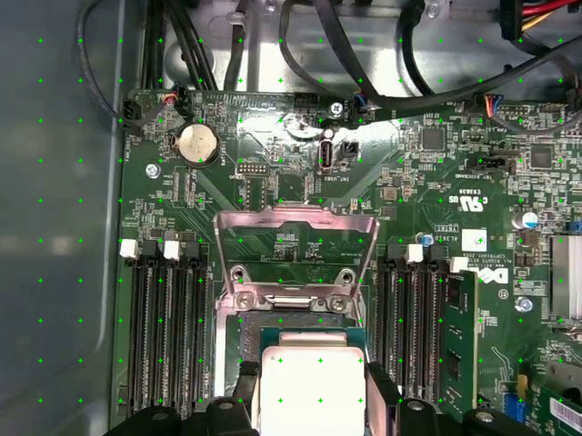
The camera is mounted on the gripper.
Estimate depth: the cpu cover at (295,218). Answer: Roughly 0.186 metres.
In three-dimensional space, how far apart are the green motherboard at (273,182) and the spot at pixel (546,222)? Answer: Roughly 0.145 metres.
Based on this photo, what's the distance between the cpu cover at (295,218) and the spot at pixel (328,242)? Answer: Roughly 0.021 metres.
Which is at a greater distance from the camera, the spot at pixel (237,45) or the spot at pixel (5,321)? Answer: The spot at pixel (237,45).
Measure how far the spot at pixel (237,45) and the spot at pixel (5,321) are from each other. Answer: Roughly 0.173 metres.
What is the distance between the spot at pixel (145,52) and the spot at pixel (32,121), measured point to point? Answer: Roughly 0.104 metres.
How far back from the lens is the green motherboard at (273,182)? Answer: Roughly 0.187 metres.
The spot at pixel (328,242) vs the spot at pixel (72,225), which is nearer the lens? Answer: The spot at pixel (72,225).
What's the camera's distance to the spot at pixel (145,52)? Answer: Roughly 0.204 metres.
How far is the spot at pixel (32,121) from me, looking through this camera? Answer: Roughly 0.122 metres.
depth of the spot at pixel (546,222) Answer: Roughly 0.187 metres.
